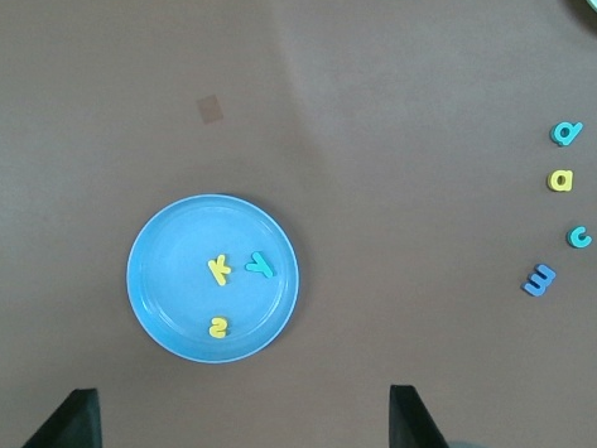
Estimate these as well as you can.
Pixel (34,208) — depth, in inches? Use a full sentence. Pixel (34,208) lies at roughly 22.3in from the camera.
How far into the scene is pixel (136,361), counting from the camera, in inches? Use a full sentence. Pixel (136,361) sits 23.4in from the camera.
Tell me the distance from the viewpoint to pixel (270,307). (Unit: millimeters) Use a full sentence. Pixel (270,307) appears at a camera distance of 583mm.
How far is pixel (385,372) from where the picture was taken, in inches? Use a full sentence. Looking through the camera, pixel (385,372) is about 23.8in away.
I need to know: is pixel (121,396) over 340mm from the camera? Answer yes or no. Yes.
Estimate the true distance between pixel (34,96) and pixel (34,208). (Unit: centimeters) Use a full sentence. Going straight from pixel (34,96) to pixel (34,208) covers 13.2cm.
